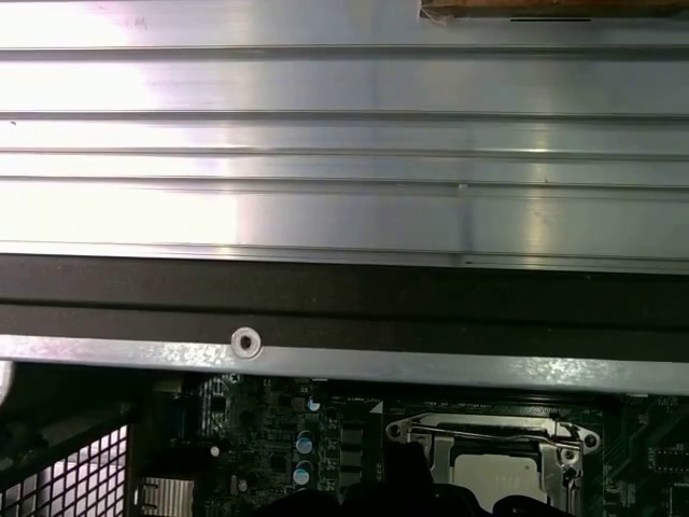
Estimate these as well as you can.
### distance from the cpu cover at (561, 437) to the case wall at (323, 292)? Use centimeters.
Straight line: 19.1 cm.

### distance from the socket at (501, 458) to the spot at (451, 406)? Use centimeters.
Straight line: 3.2 cm.

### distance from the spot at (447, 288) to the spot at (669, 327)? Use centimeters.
Straight line: 3.5 cm.

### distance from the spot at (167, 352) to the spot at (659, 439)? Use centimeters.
Straight line: 23.4 cm.

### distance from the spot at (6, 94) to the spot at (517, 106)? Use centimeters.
Straight line: 30.3 cm.

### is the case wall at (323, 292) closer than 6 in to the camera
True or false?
true

